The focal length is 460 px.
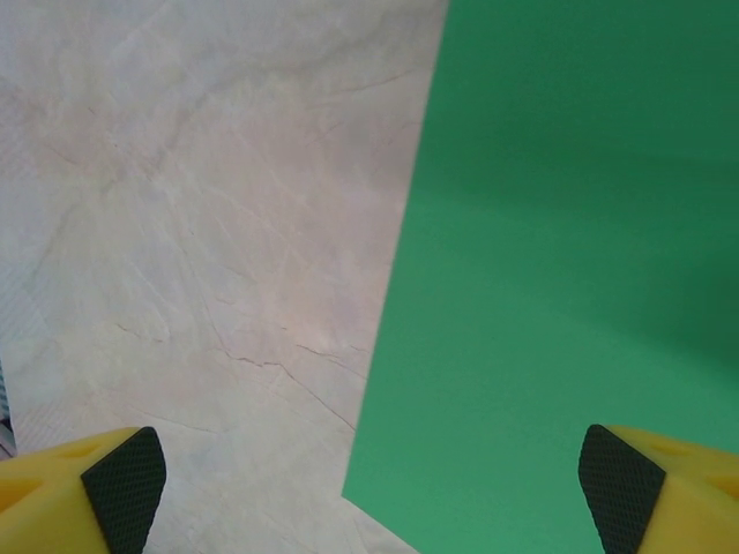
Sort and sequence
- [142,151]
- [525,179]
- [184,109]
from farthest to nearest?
[142,151] → [184,109] → [525,179]

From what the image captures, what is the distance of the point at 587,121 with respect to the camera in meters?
0.113

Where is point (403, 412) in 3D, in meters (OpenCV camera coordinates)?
(0.014, 0.049, 0.165)

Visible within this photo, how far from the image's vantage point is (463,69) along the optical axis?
12.7 centimetres

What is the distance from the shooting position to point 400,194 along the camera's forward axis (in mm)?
147

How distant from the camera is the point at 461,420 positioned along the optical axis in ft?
0.497

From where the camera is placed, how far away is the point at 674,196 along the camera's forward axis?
105 mm

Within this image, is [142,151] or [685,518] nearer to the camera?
[685,518]

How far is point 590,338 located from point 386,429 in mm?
83

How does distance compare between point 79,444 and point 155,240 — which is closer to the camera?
point 79,444

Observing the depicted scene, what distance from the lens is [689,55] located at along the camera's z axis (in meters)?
0.099

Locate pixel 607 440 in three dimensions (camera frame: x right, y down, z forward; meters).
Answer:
(0.045, 0.030, 0.083)

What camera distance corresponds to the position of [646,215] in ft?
0.359

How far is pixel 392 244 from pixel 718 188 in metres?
0.088

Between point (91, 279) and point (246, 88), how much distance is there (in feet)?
0.608

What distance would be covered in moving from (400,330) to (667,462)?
0.311ft

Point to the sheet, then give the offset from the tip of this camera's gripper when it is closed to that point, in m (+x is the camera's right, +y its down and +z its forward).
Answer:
(577, 254), offset (0.055, -0.041, 0.027)

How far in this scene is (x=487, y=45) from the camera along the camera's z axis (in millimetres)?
122
